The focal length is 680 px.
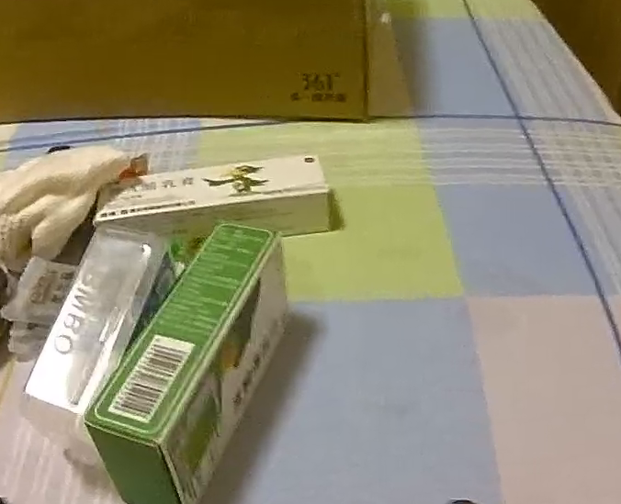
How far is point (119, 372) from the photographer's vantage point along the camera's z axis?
250 millimetres

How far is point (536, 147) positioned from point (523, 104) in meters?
0.058

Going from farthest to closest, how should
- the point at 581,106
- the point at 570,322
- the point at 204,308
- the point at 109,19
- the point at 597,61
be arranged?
the point at 597,61 > the point at 581,106 > the point at 109,19 > the point at 570,322 > the point at 204,308

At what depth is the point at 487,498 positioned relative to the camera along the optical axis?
259mm

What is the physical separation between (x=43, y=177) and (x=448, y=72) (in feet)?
1.058

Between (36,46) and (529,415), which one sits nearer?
(529,415)

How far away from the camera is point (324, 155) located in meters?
0.438

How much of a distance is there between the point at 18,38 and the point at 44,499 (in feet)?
1.079

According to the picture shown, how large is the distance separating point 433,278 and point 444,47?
0.921ft

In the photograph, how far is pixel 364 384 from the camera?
30.3 centimetres

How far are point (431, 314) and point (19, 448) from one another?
0.671 ft

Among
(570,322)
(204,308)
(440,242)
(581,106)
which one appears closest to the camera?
(204,308)

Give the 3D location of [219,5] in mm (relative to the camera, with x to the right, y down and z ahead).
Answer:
(-54, -157, 414)

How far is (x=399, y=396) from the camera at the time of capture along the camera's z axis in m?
0.298

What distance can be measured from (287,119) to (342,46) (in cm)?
7.1

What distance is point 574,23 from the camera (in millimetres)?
891

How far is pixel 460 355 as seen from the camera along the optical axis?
0.314 meters

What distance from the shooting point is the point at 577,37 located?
35.75 inches

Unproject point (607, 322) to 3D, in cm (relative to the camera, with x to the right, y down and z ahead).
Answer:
(15.2, 3.2, 32.7)

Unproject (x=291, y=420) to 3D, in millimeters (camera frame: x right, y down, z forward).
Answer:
(-8, 72, 289)

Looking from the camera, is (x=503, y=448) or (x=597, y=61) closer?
(x=503, y=448)

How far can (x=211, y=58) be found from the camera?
442mm
